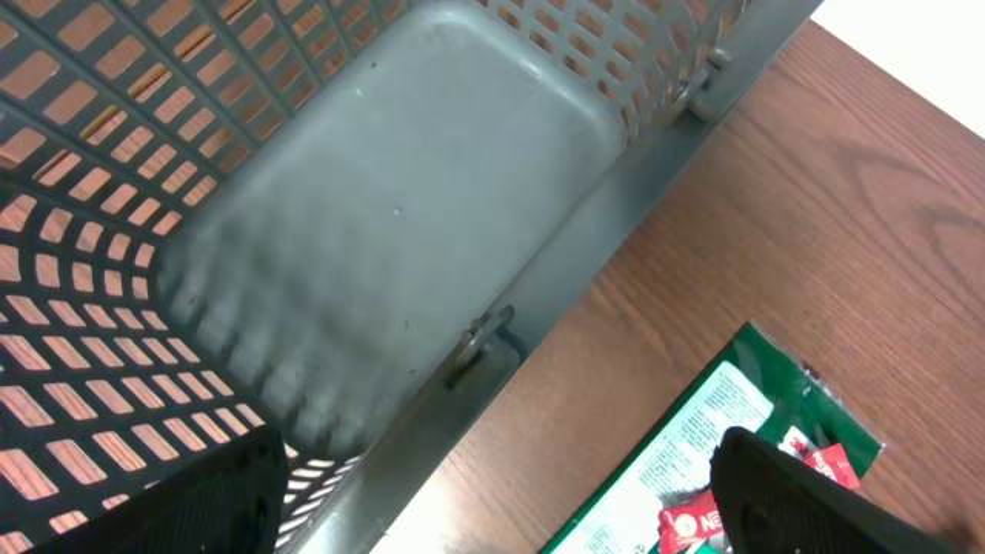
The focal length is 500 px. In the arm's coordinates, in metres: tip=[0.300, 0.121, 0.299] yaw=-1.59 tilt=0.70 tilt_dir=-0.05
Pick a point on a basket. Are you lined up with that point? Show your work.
Basket: pixel (330, 186)
Spot straight below the gripper: (482, 413)
Offset right in the image ≈ -0.134 m
Offset up in the image ≈ 0.185 m
Image right, in the arm's axes = (cos(yaw), sin(yaw)) = (cos(-1.59), sin(-1.59)) = (-0.019, -1.000)
Image up, in the arm's axes = (-sin(yaw), cos(yaw)) = (1.000, -0.019)
Move = offset right * image right + offset up * image up = -0.134 * (-0.019, -1.000) + 0.185 * (1.000, -0.019) = (0.188, 0.130) m
Goal = tip + move = (0.300, 0.121) + (0.188, 0.130) = (0.488, 0.251) m
Distance to move = sqrt(0.188^2 + 0.130^2) = 0.229 m
Lined up (within 0.02 m)? 0.229 >= 0.02, so no
